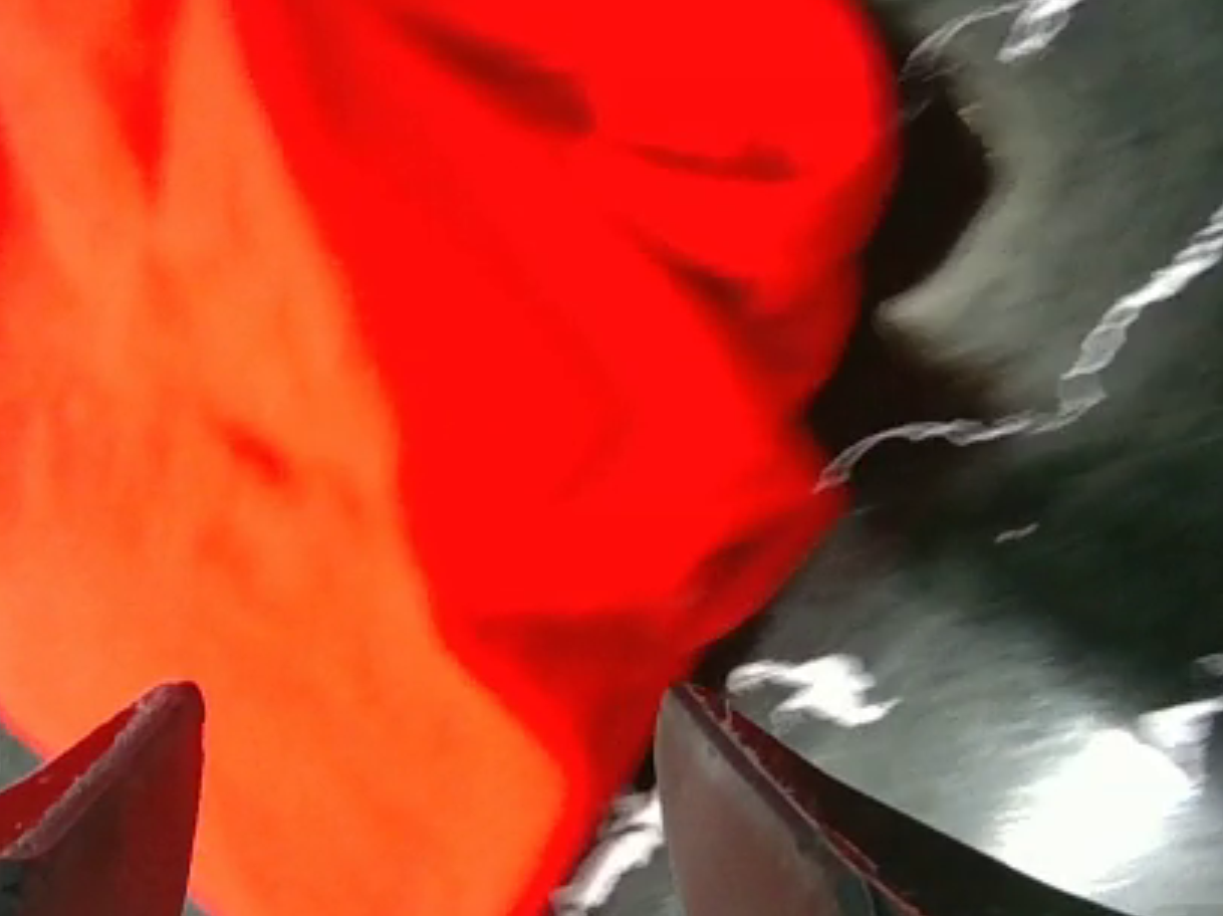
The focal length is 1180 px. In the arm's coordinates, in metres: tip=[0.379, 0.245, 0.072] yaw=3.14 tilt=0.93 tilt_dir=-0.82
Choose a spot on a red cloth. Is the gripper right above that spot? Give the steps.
Red cloth: pixel (350, 242)
Spot straight below the gripper: (496, 680)
Error right in the image: about -0.028 m
Error up in the image: about 0.057 m
Image right, in the arm's axes = (cos(yaw), sin(yaw)) = (cos(3.14), sin(3.14)) = (-1.000, 0.002)
Image up, in the arm's axes = (-sin(yaw), cos(yaw)) = (-0.002, -1.000)
Move = error right * image right + error up * image up = -0.028 * (-1.000, 0.002) + 0.057 * (-0.002, -1.000) = (0.028, -0.057) m
Target = tip + move = (0.379, 0.245) + (0.028, -0.057) = (0.407, 0.188) m
Length of the move = sqrt(0.028^2 + (-0.057)^2) = 0.064 m
Lined up (within 0.02 m)? 0.064 >= 0.02, so no
